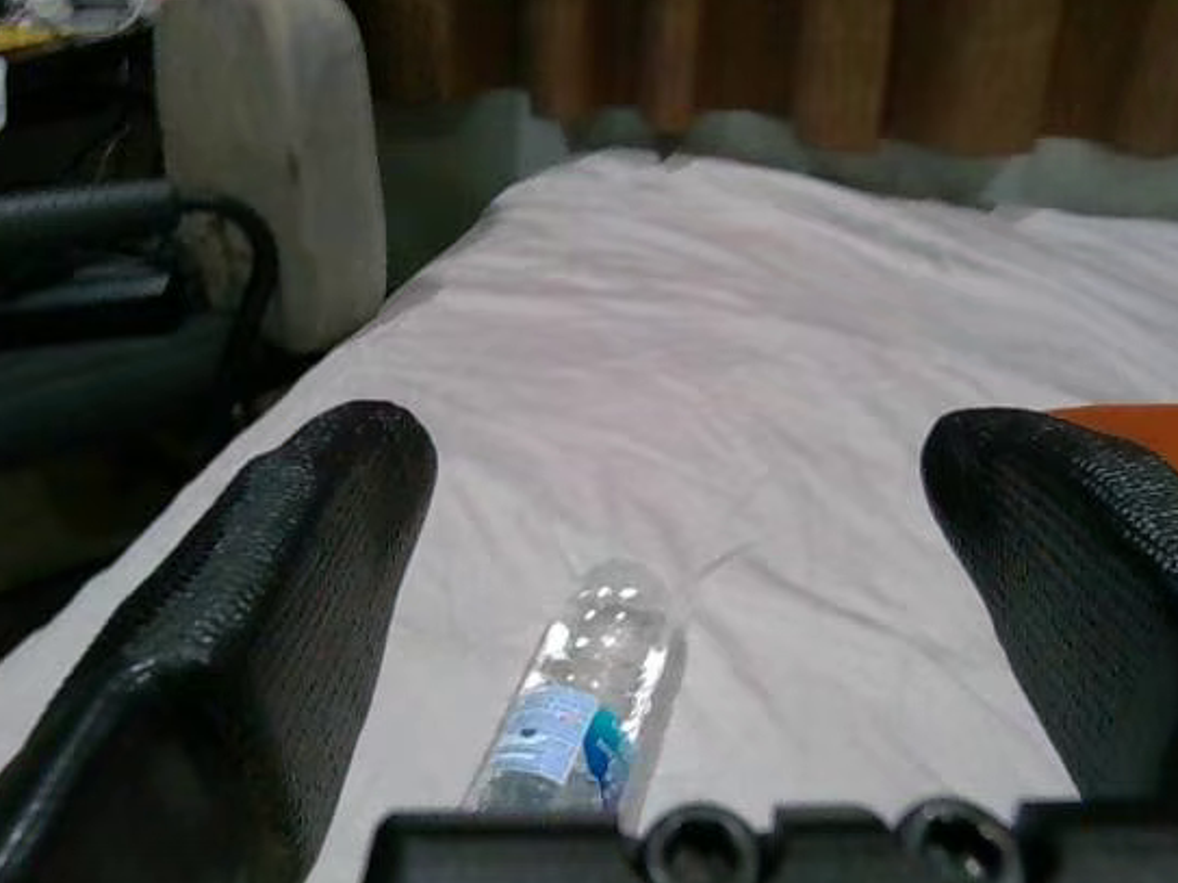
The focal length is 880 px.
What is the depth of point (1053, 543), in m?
0.077
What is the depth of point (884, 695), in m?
0.412
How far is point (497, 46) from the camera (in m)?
1.049
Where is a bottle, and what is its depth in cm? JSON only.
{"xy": [578, 740], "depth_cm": 34.1}
